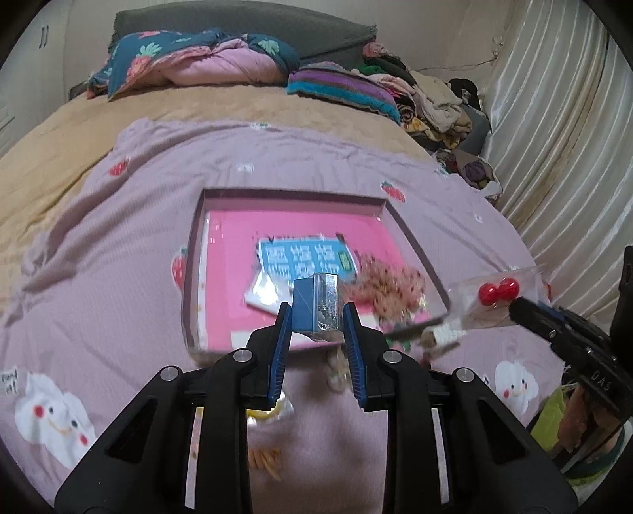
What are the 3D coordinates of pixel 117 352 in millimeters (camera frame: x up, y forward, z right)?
(-97, 162, -192)

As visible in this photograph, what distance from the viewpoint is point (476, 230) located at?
1.644 feet

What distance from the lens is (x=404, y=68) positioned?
1.47 m

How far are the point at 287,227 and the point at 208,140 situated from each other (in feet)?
0.99

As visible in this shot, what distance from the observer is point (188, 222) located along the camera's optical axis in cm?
29.6

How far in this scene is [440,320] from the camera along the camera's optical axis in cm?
26.4

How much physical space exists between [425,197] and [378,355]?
538mm

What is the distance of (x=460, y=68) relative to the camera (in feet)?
4.77

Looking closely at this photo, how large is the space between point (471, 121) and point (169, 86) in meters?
2.07

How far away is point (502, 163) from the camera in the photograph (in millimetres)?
1390

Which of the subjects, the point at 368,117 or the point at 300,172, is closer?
the point at 300,172

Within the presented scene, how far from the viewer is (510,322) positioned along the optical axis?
0.13 meters

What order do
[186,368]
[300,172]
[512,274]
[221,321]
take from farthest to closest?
1. [300,172]
2. [221,321]
3. [186,368]
4. [512,274]

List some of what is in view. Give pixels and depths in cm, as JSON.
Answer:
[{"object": "blue printed card", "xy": [305, 257], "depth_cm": 31.2}, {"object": "white packet", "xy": [265, 295], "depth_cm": 25.0}, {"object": "purple bed cover", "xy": [119, 237], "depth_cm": 24.3}]

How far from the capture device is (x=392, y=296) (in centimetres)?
27.7

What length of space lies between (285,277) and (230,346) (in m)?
0.10

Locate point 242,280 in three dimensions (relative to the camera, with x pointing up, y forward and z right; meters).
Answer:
(-0.032, 0.267, -0.083)

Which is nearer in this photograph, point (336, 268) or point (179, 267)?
point (179, 267)
